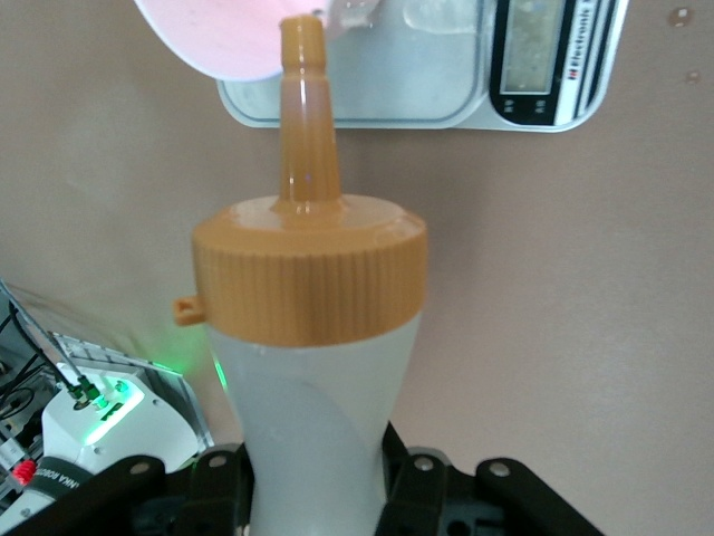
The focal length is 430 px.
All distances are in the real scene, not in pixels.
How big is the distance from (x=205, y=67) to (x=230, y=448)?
122 millimetres

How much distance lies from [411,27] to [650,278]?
0.643ft

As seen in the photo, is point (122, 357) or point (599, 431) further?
point (122, 357)

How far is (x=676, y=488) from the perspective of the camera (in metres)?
0.331

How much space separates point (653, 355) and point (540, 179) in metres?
0.143

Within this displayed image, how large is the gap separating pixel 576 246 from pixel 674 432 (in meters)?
0.167

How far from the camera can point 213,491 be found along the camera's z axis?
0.104 meters

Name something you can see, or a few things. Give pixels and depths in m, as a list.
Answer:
- orange nozzle cap (309,269): 0.079 m
- pink cup (224,34): 0.139 m

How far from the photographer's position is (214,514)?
0.091 metres

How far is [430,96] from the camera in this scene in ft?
0.681

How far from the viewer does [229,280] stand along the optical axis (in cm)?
8.2

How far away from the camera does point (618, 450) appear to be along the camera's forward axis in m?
0.331

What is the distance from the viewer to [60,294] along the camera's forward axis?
513 mm

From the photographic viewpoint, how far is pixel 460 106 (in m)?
0.206

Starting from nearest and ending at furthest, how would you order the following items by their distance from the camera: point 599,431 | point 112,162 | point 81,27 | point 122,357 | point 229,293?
point 229,293
point 81,27
point 599,431
point 112,162
point 122,357

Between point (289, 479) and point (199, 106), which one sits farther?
point (199, 106)

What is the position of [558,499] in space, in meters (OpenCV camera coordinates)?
(0.046, 0.054, 0.100)

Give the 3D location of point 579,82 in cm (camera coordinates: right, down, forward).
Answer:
(10.0, -8.6, 19.5)
